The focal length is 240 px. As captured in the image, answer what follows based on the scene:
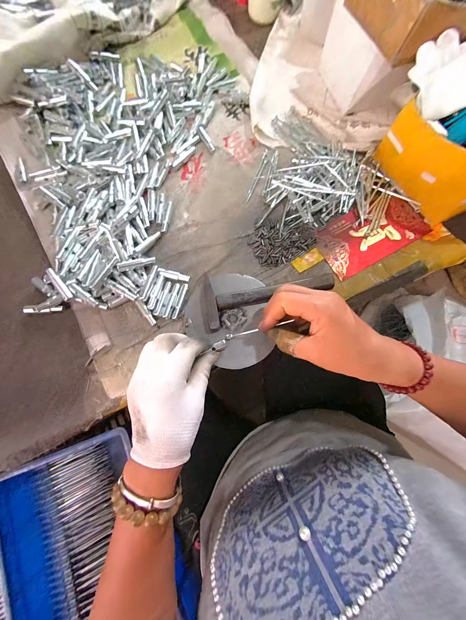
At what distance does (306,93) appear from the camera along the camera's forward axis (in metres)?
0.433

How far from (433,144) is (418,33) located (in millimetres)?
125

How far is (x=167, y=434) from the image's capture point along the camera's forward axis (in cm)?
23.3

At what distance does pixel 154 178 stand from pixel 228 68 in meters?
0.281

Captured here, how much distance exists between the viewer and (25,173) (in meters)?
0.387

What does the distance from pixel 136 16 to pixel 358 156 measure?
48.9cm

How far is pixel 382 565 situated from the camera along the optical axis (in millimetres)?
178

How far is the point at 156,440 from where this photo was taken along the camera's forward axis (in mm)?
233

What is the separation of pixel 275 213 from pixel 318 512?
0.372 m

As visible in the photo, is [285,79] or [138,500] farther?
[285,79]

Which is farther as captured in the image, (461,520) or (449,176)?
(449,176)

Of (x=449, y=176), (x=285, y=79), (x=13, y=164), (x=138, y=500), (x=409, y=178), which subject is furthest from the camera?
(x=285, y=79)

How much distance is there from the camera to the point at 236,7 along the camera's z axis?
47.2 centimetres

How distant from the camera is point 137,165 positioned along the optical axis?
0.389 meters

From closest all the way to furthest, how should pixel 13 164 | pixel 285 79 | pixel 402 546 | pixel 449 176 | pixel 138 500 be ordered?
pixel 402 546
pixel 138 500
pixel 449 176
pixel 13 164
pixel 285 79

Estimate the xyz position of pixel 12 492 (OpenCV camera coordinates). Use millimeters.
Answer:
(-434, 359, 469)

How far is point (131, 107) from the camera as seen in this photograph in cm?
41.4

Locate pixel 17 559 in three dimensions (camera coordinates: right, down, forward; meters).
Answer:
(-0.395, 0.460, 0.438)

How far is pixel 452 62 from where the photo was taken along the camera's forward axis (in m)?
0.291

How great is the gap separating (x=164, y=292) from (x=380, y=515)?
0.325 metres

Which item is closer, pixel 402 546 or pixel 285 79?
pixel 402 546

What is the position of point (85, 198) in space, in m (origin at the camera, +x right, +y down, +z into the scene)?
(-0.225, -0.171, 0.364)

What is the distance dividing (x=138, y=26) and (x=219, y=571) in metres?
0.842
